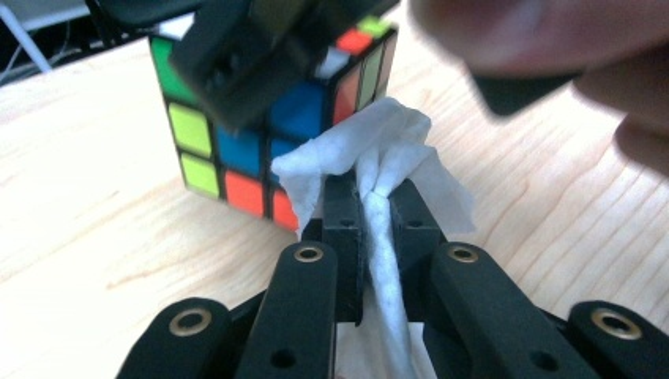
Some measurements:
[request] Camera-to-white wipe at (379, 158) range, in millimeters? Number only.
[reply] 99
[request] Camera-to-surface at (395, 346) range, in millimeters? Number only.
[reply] 71
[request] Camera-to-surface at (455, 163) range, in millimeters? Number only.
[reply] 194
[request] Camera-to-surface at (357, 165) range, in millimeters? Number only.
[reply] 98
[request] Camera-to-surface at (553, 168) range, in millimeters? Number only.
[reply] 188
